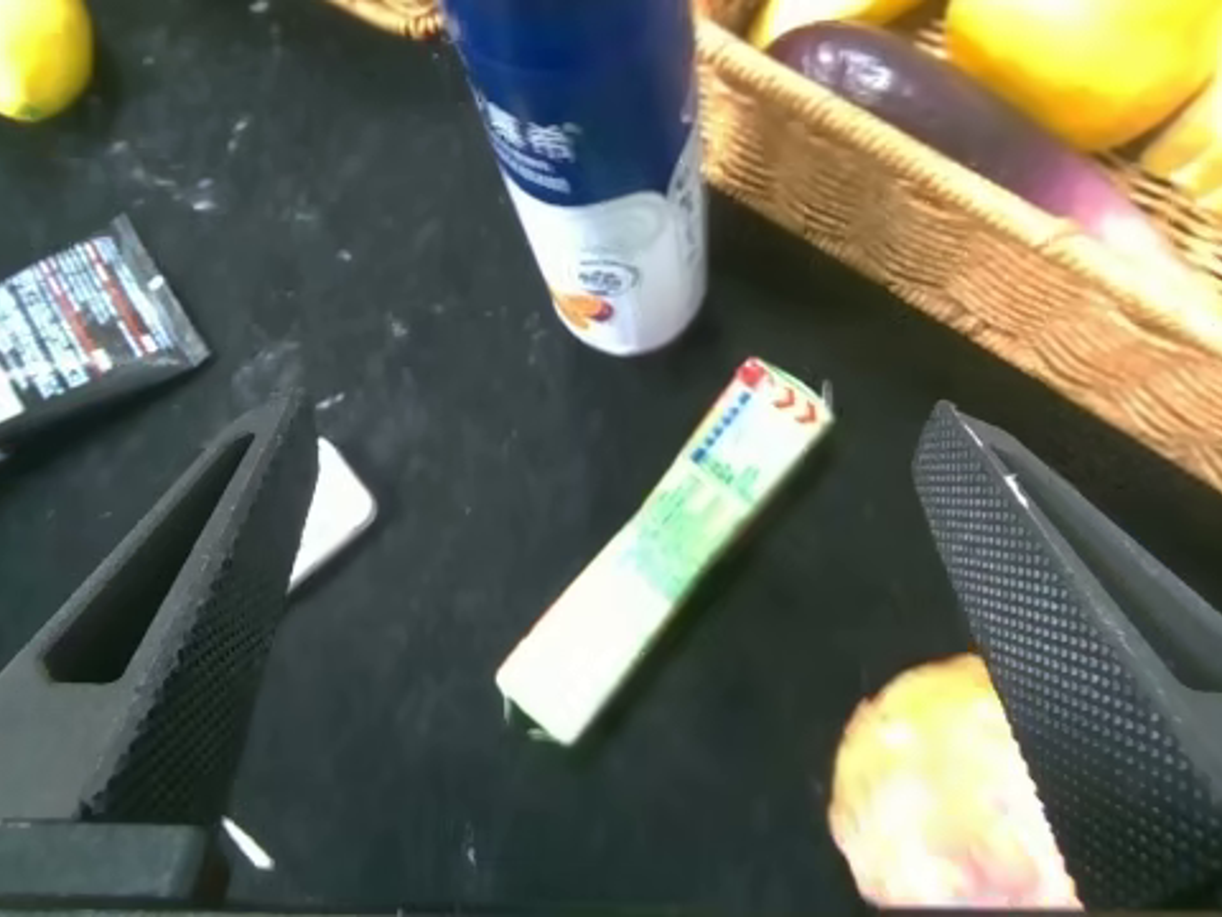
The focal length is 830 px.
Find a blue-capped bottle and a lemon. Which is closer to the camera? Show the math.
Blue-capped bottle: at (579, 64), depth ~ 14.2 cm
Lemon: at (8, 47), depth ~ 30.0 cm
Comparison: 14.2 < 30.0
Closer to the camera: blue-capped bottle
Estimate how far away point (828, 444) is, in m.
0.26
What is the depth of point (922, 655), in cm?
24.4
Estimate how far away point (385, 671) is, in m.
0.27
